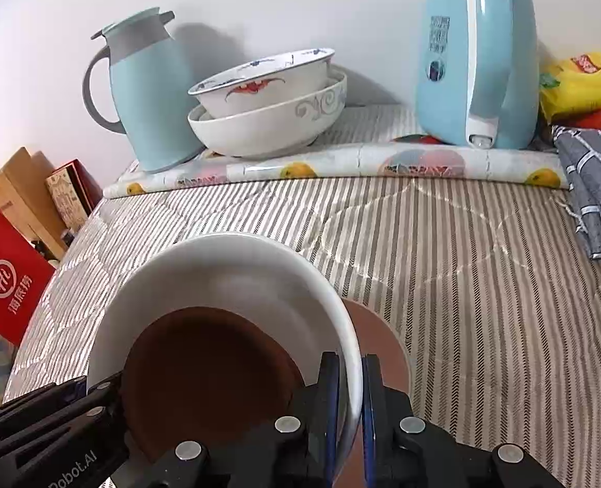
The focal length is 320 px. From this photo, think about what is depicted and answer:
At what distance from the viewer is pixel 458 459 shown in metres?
0.053

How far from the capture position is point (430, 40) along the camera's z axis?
261 millimetres

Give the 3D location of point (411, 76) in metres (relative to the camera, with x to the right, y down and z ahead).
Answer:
(0.148, -0.247, 0.394)

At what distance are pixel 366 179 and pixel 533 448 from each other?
0.899 ft

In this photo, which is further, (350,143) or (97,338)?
(350,143)

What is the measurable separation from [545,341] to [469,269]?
8.0cm

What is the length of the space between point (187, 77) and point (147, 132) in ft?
0.310

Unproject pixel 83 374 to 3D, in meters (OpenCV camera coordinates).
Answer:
(-0.217, 0.115, 0.238)

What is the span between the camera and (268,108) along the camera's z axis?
28.6 cm

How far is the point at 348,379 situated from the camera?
0.300 ft

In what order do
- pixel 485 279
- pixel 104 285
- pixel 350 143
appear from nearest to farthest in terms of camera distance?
1. pixel 485 279
2. pixel 104 285
3. pixel 350 143

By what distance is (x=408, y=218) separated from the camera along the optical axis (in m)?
0.262

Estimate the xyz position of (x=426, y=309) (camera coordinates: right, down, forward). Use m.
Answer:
(0.085, 0.044, 0.201)

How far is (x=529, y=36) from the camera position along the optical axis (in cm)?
20.5

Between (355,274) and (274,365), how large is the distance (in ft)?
0.458

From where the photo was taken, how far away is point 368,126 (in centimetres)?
39.0

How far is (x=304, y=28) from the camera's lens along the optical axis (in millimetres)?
380

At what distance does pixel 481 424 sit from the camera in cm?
14.0

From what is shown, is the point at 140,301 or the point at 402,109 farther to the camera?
the point at 402,109

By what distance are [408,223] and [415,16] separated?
1.003 feet

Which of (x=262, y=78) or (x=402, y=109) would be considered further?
(x=402, y=109)

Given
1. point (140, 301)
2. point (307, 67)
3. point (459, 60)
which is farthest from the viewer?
point (307, 67)

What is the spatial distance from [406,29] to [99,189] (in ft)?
2.525
